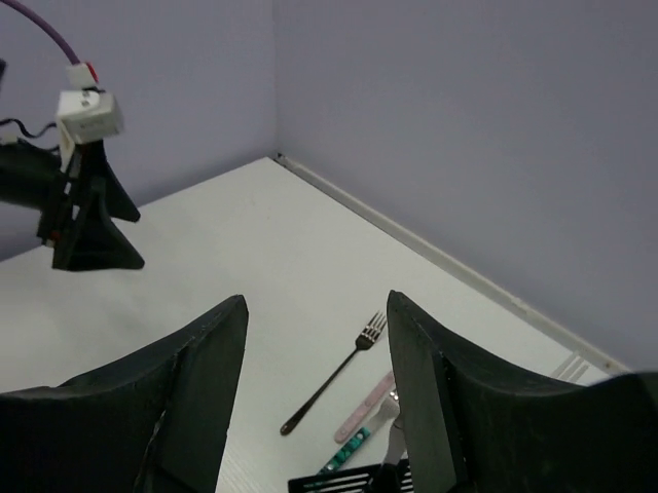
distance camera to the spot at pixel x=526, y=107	51.4 centimeters
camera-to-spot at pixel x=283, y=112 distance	90.1 centimeters
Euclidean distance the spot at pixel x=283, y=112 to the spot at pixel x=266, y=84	7.2 centimeters
